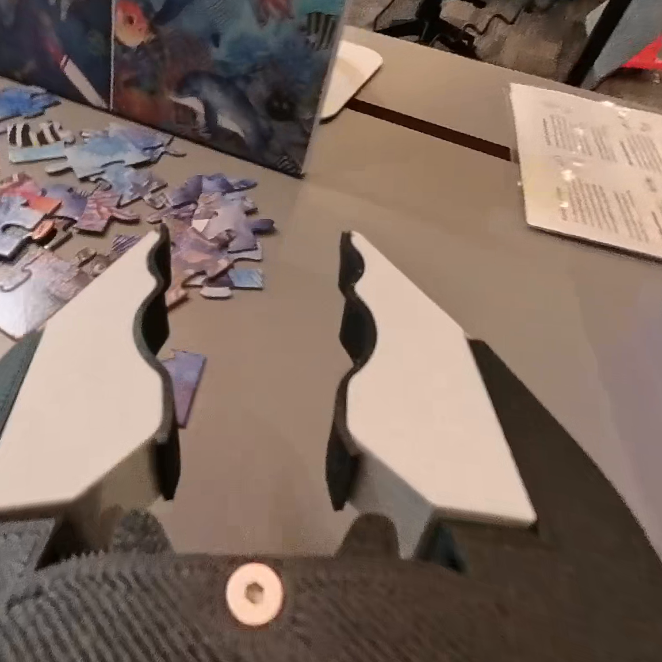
How much distance separates the camera from the point at (324, 29)?
A) 4.4 inches
B) 9.5 inches
C) 2.0 inches
B)
Determine whether the point at (597, 221) is positioned farther from the camera than the point at (362, 486).
A) Yes
B) No
A)
please estimate depth for the point at (493, 37)
A) 52.6 inches
B) 98.8 inches
B)
I'd like the distance from the camera to the point at (241, 104).
A) 1.4 inches
B) 5.5 inches
C) 10.8 inches
D) 2.8 inches
C)
distance from camera to the point at (115, 335)?
A) 0.7 inches
B) 1.5 inches
C) 3.4 inches
D) 7.4 inches
C)
